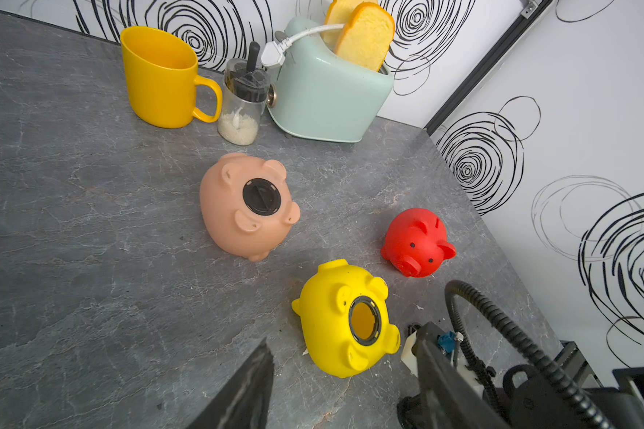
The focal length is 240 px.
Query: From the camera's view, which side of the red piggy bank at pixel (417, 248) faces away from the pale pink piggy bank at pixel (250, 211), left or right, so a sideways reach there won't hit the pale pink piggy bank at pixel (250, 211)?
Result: right
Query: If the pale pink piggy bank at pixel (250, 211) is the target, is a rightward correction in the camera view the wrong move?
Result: yes
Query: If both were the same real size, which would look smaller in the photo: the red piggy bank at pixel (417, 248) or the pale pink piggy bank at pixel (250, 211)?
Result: the red piggy bank
